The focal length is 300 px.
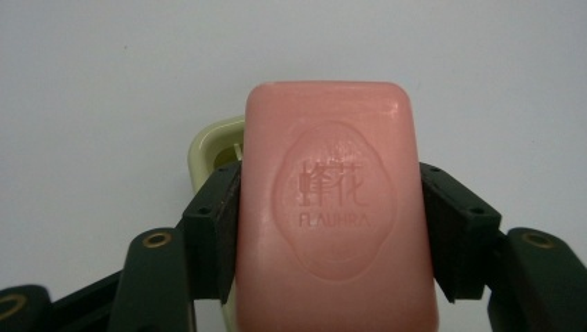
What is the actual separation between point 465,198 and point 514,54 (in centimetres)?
22.2

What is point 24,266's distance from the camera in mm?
149

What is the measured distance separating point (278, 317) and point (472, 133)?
18.4cm

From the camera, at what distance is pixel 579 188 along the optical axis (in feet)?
0.58

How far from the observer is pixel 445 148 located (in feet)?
0.61

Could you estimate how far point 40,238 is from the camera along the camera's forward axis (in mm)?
156

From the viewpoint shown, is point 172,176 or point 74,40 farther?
point 74,40

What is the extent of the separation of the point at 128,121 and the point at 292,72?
0.11 meters

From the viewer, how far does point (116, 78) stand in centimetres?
20.4

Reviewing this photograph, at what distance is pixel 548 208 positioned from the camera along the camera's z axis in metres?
0.17

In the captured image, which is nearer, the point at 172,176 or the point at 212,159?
the point at 212,159

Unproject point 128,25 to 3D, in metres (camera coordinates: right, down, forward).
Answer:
(-0.125, -0.107, 0.227)

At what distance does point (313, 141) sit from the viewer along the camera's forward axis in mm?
73

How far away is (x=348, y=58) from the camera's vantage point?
0.22m

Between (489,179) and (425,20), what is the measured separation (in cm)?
14.0

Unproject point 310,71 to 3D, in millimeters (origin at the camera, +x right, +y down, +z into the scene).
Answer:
(13, -67, 212)

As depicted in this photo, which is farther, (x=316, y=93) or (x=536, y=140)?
(x=536, y=140)
